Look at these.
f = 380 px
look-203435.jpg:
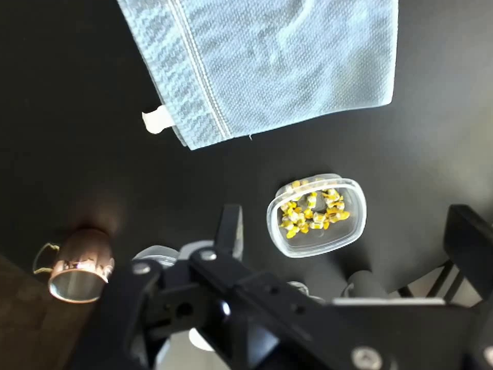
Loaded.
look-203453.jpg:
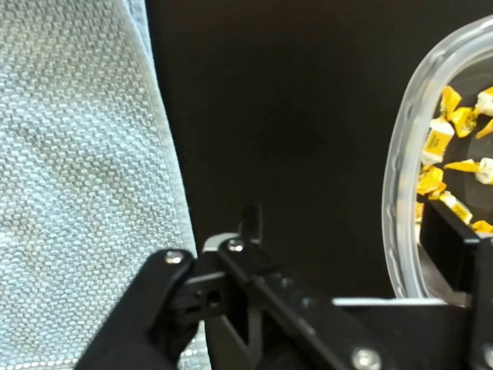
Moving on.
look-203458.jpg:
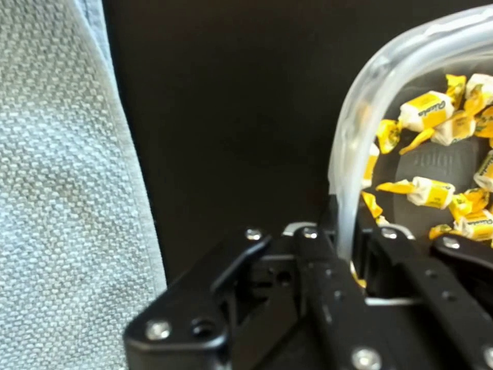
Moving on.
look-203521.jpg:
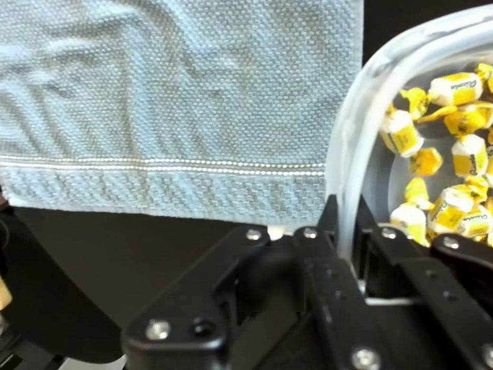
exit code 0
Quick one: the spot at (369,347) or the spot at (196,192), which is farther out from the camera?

The spot at (196,192)

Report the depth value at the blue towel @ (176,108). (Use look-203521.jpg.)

36.1 cm

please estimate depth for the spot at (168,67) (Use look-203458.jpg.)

20.0 cm

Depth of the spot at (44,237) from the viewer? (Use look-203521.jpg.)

49.0 cm

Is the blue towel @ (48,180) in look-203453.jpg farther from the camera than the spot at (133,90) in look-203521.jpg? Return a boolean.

False

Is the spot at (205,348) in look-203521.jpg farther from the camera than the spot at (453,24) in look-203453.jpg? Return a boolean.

False

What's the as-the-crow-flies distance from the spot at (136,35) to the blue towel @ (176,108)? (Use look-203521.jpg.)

7.0 cm

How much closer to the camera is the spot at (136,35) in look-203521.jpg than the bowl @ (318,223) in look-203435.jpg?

40.0 cm

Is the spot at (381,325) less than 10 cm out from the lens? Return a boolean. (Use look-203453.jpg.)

True

